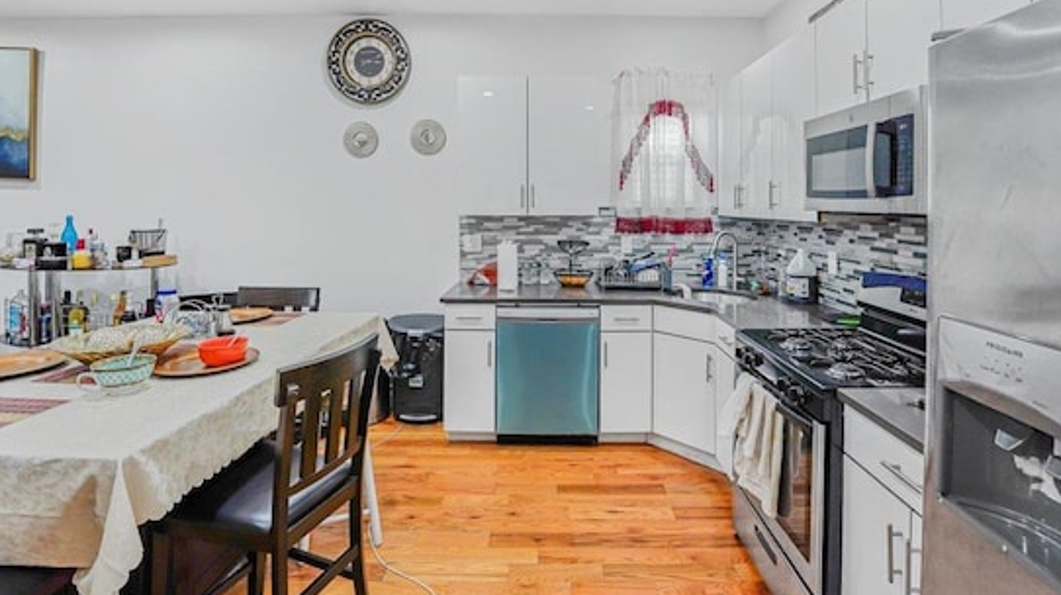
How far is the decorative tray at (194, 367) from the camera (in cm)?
190.3
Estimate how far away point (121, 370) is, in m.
1.688
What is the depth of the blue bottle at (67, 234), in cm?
364.7
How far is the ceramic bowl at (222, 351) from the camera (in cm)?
190.8
